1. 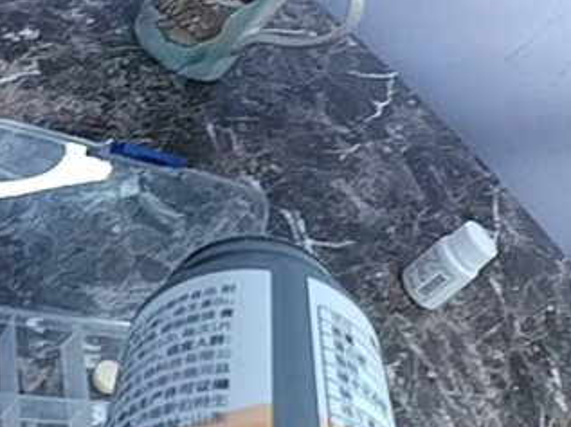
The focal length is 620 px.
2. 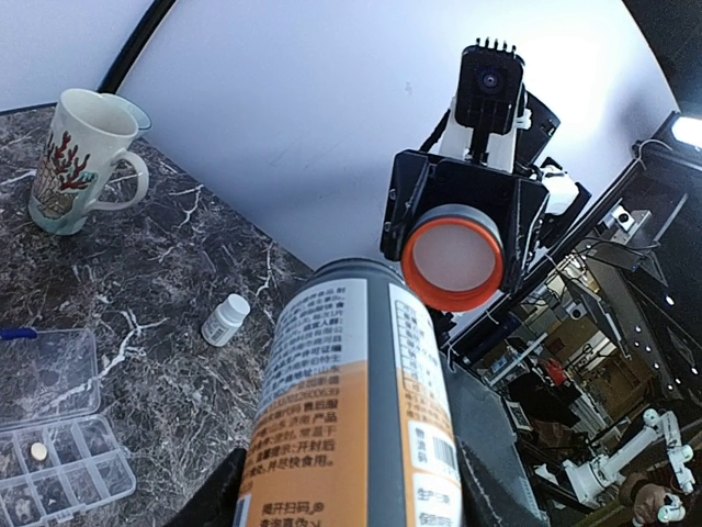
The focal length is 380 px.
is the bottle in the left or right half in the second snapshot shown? left
